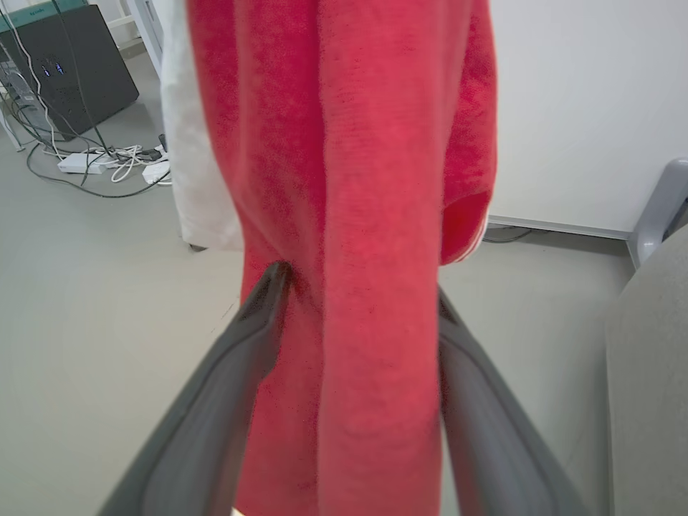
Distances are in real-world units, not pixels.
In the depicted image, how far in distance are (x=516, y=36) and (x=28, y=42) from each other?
179.7cm

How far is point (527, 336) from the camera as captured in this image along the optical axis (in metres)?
0.60

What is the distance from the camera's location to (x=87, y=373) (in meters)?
0.66

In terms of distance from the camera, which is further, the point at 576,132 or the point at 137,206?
the point at 137,206

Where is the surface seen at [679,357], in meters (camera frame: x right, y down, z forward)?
(0.289, 0.087, 0.283)

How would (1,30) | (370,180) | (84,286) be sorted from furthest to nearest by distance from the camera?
(1,30) > (84,286) > (370,180)

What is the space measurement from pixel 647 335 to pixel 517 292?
329 mm

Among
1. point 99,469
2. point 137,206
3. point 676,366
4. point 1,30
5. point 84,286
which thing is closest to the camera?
point 676,366

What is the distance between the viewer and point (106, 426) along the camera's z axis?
576 millimetres

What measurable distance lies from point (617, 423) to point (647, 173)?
42.8 cm

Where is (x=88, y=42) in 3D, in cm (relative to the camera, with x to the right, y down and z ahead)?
(-120.1, -101.2, 159.1)

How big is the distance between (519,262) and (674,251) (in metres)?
0.37

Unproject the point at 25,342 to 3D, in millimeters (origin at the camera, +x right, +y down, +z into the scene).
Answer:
(-677, 181, 728)

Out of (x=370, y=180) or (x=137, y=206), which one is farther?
(x=137, y=206)

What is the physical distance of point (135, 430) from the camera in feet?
1.86

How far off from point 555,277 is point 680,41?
1.369ft

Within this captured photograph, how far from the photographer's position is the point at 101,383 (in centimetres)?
63.7

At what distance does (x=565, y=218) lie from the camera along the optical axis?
0.66 metres

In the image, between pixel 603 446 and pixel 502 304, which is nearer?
pixel 603 446

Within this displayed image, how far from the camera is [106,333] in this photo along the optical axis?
72.4cm

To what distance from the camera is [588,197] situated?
61.7cm

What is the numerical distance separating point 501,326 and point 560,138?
0.34m

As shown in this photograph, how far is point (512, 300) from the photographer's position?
65.7cm
